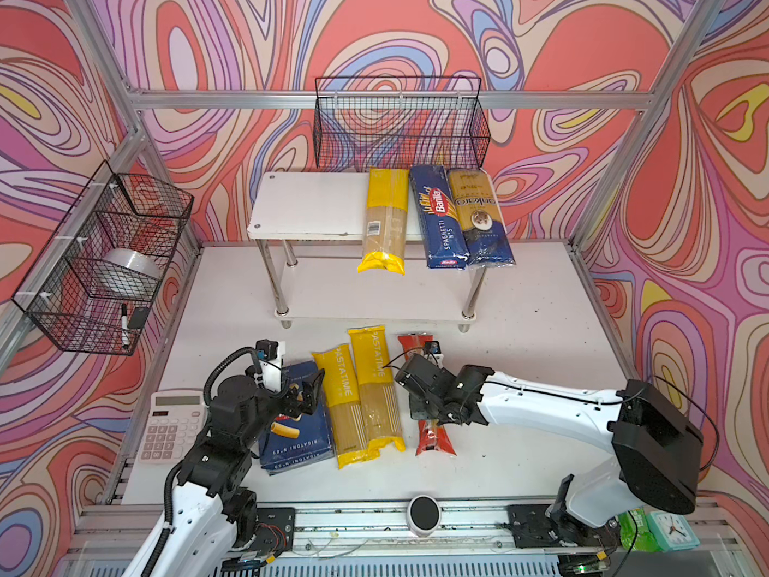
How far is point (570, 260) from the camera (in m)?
1.218
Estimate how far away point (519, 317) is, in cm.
106.6
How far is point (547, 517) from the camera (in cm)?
75.3
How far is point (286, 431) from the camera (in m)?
0.806
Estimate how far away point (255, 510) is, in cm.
68.3
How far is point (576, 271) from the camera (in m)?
1.189
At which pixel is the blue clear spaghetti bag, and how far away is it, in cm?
(488, 245), 70.6 cm
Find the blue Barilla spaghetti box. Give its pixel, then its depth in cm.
(446, 247), 69.0 cm
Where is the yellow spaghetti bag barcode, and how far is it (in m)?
(385, 243), 0.709 m
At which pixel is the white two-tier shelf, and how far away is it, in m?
(313, 275), 1.108 m
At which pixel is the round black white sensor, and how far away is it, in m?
(424, 512), 0.724 m
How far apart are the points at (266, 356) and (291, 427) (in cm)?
21.4
